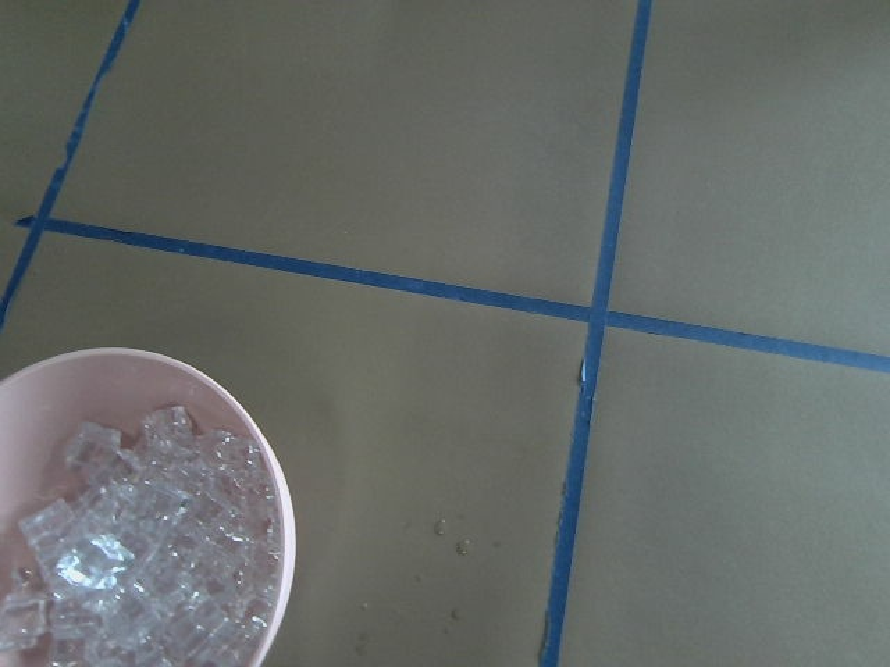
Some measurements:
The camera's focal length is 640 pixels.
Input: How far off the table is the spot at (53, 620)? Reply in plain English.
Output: Measured up from the table, the spot at (53, 620) is at 5 cm.
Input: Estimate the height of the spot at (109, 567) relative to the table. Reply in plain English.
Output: Relative to the table, the height of the spot at (109, 567) is 6 cm.
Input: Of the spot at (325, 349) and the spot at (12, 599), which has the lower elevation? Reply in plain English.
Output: Of the spot at (325, 349) and the spot at (12, 599), the spot at (325, 349) is lower.
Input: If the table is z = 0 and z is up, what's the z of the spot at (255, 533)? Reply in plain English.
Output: Measured up from the table, the spot at (255, 533) is at 4 cm.
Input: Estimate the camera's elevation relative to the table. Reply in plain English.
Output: The lens's height over the table is 40 cm.
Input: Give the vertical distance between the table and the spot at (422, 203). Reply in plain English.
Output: Measured up from the table, the spot at (422, 203) is at 0 cm.
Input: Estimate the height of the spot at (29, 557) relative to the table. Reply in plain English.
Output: Measured up from the table, the spot at (29, 557) is at 4 cm.
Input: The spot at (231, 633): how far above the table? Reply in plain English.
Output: Measured up from the table, the spot at (231, 633) is at 5 cm.
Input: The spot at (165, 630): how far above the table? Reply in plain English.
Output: Measured up from the table, the spot at (165, 630) is at 5 cm.
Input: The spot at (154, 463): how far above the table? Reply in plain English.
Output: Measured up from the table, the spot at (154, 463) is at 4 cm.
